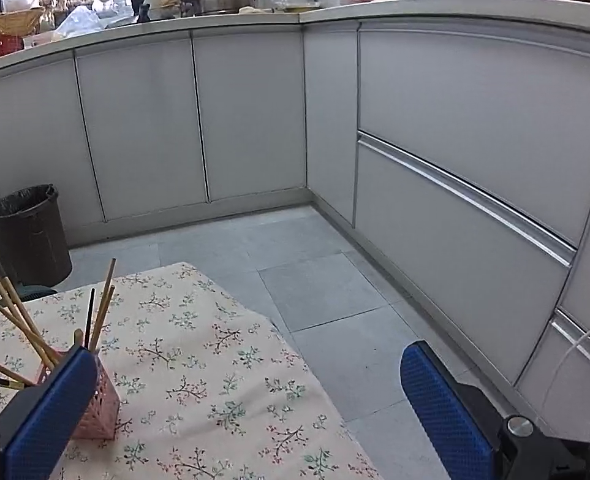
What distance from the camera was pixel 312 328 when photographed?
0.963m

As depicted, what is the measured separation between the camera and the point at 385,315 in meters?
1.003

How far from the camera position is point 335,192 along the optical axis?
1331 millimetres

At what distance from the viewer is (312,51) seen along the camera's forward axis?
4.026ft

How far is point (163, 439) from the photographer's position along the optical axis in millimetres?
393

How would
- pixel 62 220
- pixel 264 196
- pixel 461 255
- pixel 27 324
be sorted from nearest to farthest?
pixel 27 324, pixel 461 255, pixel 62 220, pixel 264 196

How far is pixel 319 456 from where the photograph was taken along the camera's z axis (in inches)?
15.16

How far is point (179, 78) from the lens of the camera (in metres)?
1.175

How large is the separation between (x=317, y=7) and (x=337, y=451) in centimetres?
171.4

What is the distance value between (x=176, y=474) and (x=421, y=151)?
2.631 ft

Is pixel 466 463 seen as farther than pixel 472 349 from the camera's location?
No

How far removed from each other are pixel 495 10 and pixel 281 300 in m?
0.894

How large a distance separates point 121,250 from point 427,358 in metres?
1.372

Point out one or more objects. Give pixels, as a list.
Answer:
- holder (97, 406)

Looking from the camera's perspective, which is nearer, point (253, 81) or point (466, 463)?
point (466, 463)

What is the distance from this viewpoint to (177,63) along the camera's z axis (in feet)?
3.765

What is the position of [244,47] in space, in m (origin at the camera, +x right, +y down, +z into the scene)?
(-0.165, -0.683, 1.207)

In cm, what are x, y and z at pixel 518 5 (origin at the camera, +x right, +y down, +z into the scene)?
(37.7, -37.5, 44.4)
